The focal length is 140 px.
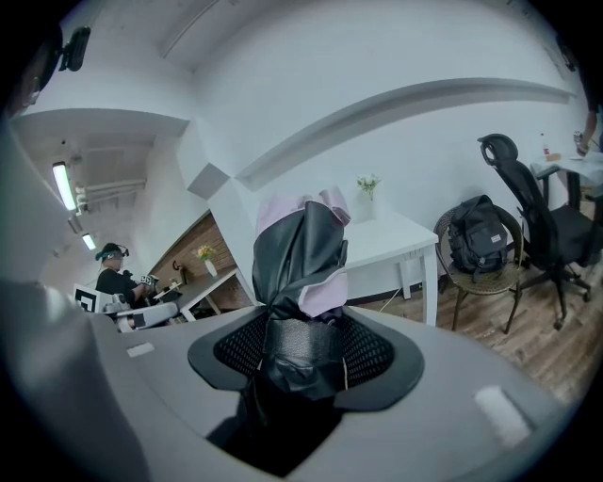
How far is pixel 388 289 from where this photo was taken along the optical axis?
1.091 m

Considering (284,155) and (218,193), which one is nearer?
(284,155)

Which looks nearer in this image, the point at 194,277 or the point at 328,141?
the point at 328,141

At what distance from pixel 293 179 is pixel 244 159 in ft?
1.322

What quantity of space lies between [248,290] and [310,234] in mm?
1711

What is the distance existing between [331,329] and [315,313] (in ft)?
0.052

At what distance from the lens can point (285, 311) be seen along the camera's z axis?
8.1cm

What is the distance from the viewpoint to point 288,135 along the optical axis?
0.790 metres

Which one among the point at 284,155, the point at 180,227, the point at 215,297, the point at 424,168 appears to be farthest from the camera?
the point at 215,297

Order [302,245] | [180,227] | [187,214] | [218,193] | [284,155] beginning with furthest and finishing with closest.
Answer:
[180,227] → [187,214] → [218,193] → [284,155] → [302,245]

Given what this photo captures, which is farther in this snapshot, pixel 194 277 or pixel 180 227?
pixel 194 277

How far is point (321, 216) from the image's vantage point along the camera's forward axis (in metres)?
0.099

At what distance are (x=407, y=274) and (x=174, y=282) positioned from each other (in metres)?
3.274

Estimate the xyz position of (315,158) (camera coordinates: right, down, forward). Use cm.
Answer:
(8.5, -57.9, 93.4)

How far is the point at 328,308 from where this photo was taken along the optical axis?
84 mm

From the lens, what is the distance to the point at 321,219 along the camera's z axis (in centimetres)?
9.9

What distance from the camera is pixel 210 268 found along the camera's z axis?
56.36 inches

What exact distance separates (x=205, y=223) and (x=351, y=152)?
5.711 ft

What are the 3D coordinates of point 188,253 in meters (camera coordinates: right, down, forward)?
(-1.863, 0.231, 1.951)

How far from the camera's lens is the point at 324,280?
85 millimetres

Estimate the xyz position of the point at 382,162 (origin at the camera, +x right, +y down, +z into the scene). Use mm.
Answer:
(518, -509, 800)

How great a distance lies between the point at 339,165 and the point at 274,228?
38.72 inches

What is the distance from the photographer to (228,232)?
47.19 inches
